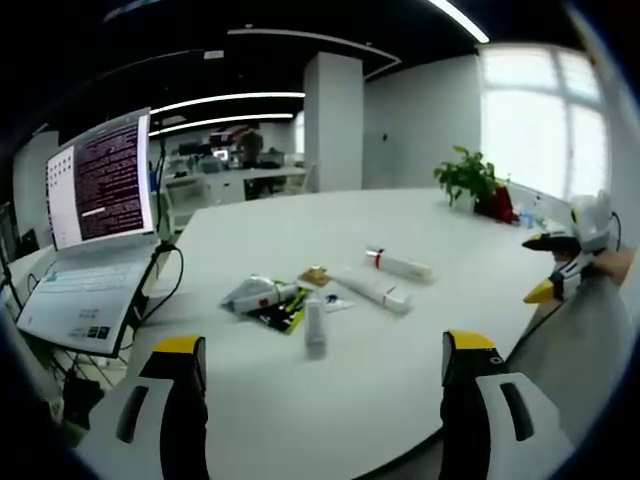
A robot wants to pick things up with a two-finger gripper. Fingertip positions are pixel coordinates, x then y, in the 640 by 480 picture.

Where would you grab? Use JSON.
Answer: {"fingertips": [[299, 327], [329, 326]]}

